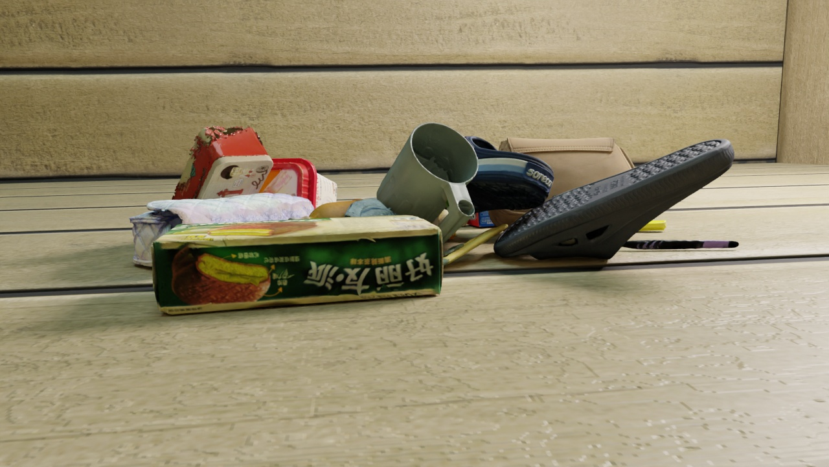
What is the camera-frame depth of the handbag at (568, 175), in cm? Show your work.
Edges: (490, 217), (627, 155)
Real size across the view ≈ 21.2 cm
Size in pixels = √((627 − 490)² + (217 − 155)²) = 150 px
Focal length ≈ 590 px
Distance from the camera = focal length × real size ÷ size in pixels = 590 × 21.2 ÷ 150 = 83.4 cm
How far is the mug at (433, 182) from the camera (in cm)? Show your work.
Edges: (450, 127), (398, 215)
Real size across the view ≈ 11.5 cm
Size in pixels = √((450 − 398)² + (215 − 127)²) = 102 px
Distance from the camera = focal length × real size ÷ size in pixels = 590 × 11.5 ÷ 102 = 66.5 cm
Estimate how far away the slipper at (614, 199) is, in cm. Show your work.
Edges: (494, 251), (732, 163)
Real size across the view ≈ 27.3 cm
Size in pixels = √((732 − 494)² + (251 − 163)²) = 254 px
Distance from the camera = focal length × real size ÷ size in pixels = 590 × 27.3 ÷ 254 = 63.4 cm
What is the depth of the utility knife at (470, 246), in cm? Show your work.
Edges: (442, 262), (507, 224)
Real size across the view ≈ 8.4 cm
Size in pixels = √((507 − 442)² + (262 − 224)²) = 75 px
Distance from the camera = focal length × real size ÷ size in pixels = 590 × 8.4 ÷ 75 = 66.1 cm
